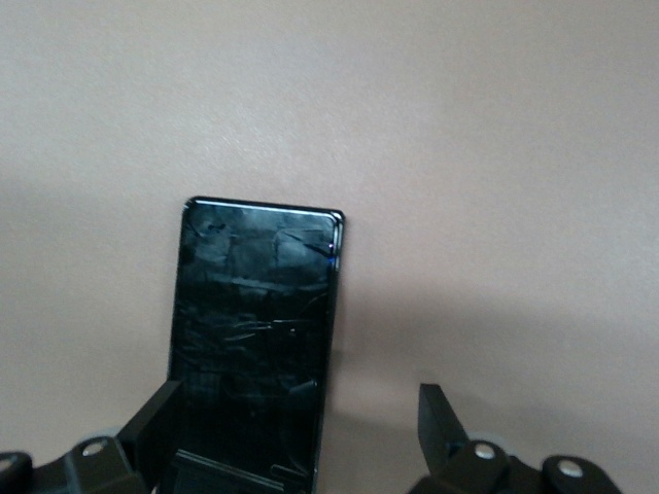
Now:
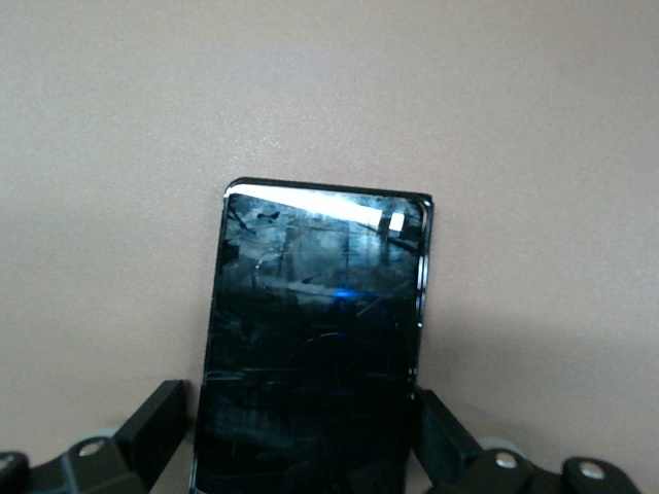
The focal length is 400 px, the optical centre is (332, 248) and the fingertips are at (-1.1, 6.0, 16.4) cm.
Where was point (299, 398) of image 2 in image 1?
[241, 367]
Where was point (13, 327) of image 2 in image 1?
[19, 313]
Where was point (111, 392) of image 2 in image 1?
[100, 363]
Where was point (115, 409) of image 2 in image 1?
[103, 376]
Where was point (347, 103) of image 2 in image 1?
[279, 131]
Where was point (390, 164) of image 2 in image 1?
[312, 182]
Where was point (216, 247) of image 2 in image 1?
[177, 249]
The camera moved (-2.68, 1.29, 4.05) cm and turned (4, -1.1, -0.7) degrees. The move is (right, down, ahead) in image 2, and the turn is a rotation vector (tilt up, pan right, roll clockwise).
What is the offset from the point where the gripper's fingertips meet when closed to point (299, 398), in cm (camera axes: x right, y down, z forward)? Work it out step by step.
Match in image 1: (241, 367)
Lens distortion: small
Corrected for the turn = (241, 367) rotated by (-4, 1.1, 0.7) degrees = (245, 396)
Parallax in x = 245 - 299 = -54 px
Pixels from centre = 245 - 332 = -87 px
Depth = (focal length × move right - pixels from centre × move ahead) / parallax = (400 × (-2.68) - (-87) × 4.05) / (-54) = (-1072 - (-352.35)) / (-54) = -719.65 / (-54) = 13.3 cm
Right of the camera = (x - centre x) × depth / focal length = (299 - 332) × 13.3 / 400 = -1.1 cm
Down from the camera = (y - centre y) × depth / focal length = (398 - 248) × 13.3 / 400 = 5.0 cm
Offset = (right, down, depth) - fingertips = (-1.1, 5.0, 13.3) - (-1.1, 6.0, 16.4) = (0.0, -1.0, -3.1) cm
Between the fingers? maybe
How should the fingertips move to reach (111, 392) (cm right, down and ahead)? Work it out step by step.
Match in image 1: (100, 363)
Lens distortion: small
Corrected for the turn = (100, 363) rotated by (-4, 1.1, 0.7) degrees = (104, 390)
Parallax in x = 104 - 111 = -7 px, too small to triangulate
Depth ≈ 14.9 cm
Right of the camera = (x - centre x) × depth / focal length = (111 - 332) × 14.9 / 400 = -8.2 cm
Down from the camera = (y - centre y) × depth / focal length = (392 - 248) × 14.9 / 400 = 5.4 cm
Offset = (right, down, depth) - fingertips = (-8.2, 5.4, 14.9) - (-1.1, 6.0, 16.4) = (-7.1, -0.6, -1.5) cm
Between the fingers? no
